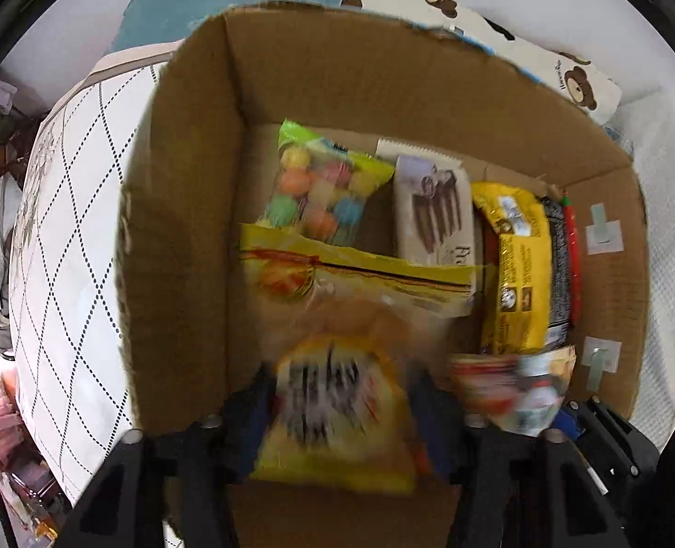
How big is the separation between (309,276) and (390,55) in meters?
0.133

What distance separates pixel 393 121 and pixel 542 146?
0.439 ft

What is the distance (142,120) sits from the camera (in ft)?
0.236

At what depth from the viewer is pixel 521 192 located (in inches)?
8.12

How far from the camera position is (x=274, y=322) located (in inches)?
6.76

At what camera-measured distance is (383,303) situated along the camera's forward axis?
15.9cm

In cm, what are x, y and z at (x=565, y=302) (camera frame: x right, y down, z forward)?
(21.3, 2.3, 20.4)

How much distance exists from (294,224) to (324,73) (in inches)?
3.66

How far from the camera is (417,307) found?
0.161m

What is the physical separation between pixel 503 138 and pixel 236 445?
9.99 inches

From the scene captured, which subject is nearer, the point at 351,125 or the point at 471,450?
the point at 471,450

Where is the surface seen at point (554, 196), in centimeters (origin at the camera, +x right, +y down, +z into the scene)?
(23.3, -8.8, 23.5)

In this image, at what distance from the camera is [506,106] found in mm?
143

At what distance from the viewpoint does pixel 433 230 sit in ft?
0.584

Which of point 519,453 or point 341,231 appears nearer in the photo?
point 519,453

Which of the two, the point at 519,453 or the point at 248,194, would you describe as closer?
the point at 519,453

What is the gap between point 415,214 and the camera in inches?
6.98
